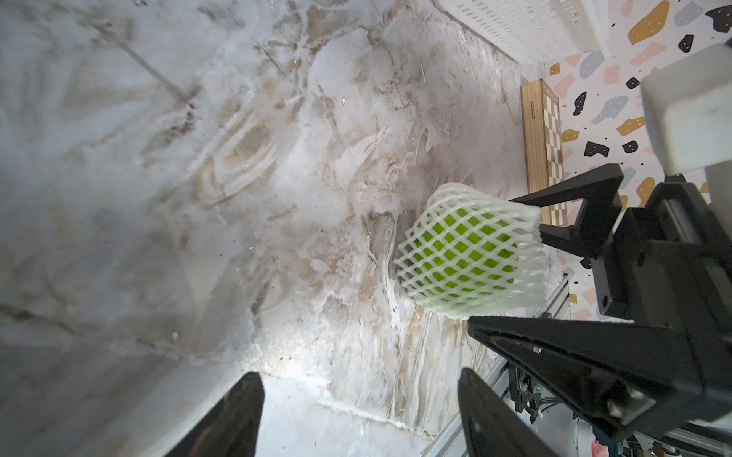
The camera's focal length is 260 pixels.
Euclidean distance, fingertips → the netted fruit at pixel <463, 253>? Tell me briefly.
Looks like 0.103 m.
